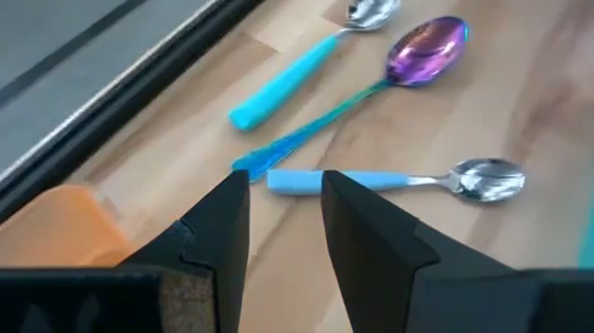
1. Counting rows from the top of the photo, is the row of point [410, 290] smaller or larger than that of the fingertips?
larger
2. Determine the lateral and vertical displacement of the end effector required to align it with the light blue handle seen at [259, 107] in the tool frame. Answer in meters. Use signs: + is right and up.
-0.004, -0.033
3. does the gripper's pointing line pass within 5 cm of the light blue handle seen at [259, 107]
yes
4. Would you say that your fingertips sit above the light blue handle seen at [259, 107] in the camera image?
no
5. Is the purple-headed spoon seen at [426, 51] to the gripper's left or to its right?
right
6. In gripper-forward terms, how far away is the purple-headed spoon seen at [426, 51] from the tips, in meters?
0.192
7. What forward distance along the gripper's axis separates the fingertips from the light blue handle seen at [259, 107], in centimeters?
16.8
